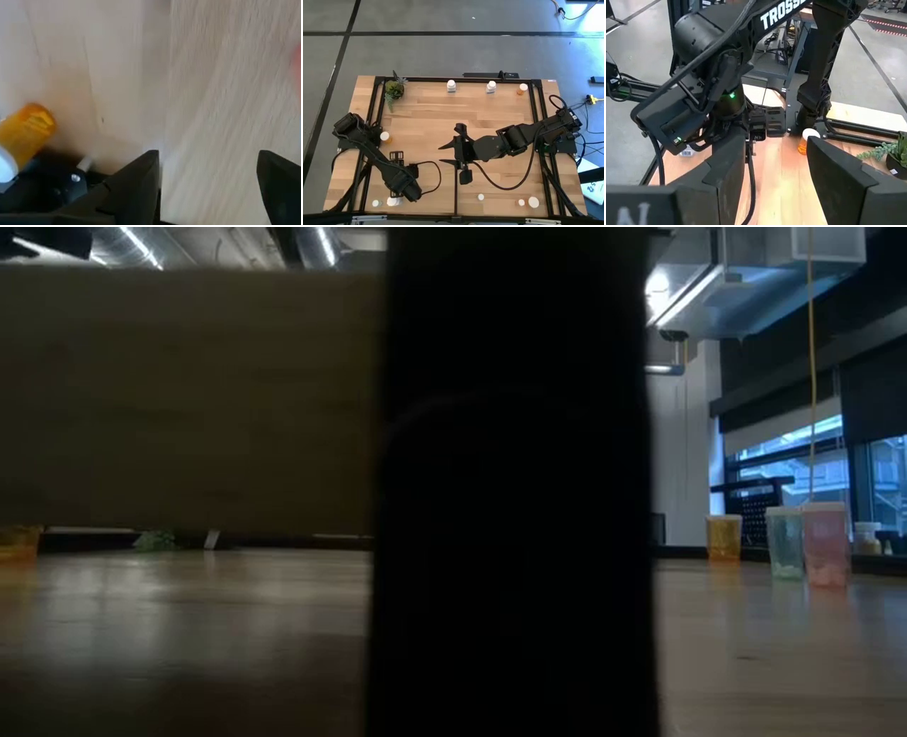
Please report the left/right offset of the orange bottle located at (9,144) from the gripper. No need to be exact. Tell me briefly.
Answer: Just about 16 cm left.
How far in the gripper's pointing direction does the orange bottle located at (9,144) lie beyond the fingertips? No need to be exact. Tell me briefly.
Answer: Something like 10 cm.
